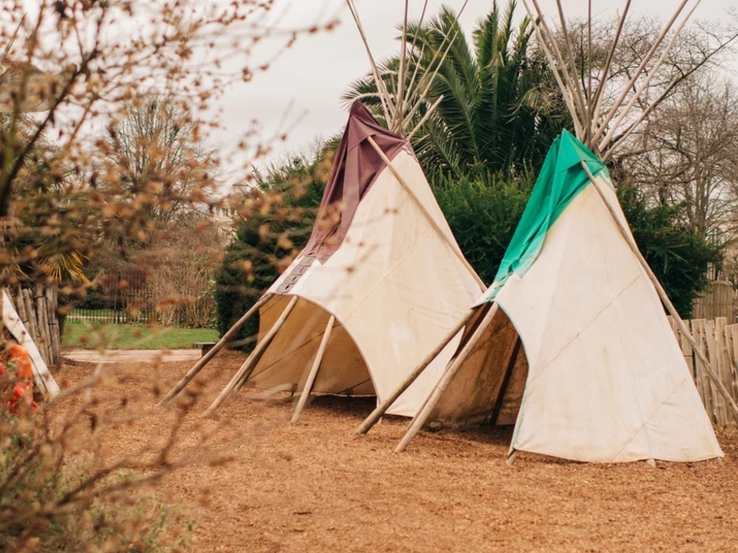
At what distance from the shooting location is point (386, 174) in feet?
31.5

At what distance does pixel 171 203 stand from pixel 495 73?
19398mm

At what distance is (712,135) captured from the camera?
83.1 feet

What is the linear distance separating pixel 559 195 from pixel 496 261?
5.41 m

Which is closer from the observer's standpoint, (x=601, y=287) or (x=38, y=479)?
(x=38, y=479)

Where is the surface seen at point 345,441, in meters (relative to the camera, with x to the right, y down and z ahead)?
(-0.19, 1.36, 7.98)

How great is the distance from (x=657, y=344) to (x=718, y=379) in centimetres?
70

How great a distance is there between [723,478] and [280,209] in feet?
17.1

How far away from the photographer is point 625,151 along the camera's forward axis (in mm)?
23993

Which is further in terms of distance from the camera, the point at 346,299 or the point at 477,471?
the point at 346,299

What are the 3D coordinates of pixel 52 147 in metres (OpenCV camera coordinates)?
(-1.09, -0.45, 3.36)

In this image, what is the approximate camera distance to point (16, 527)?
319 centimetres

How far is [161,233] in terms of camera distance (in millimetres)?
2727

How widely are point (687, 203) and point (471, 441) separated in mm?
9690

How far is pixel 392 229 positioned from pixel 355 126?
3.72ft

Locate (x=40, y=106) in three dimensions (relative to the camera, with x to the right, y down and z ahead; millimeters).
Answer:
(-981, -509, 2896)

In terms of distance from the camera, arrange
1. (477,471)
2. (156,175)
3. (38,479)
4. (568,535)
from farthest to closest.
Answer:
1. (477,471)
2. (568,535)
3. (38,479)
4. (156,175)

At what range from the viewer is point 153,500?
5048 millimetres

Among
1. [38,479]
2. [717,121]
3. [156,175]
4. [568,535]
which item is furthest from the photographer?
[717,121]

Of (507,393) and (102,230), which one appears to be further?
(507,393)

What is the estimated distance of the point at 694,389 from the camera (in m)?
7.53

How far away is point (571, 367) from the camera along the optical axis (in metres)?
7.45

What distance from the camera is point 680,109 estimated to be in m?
25.3
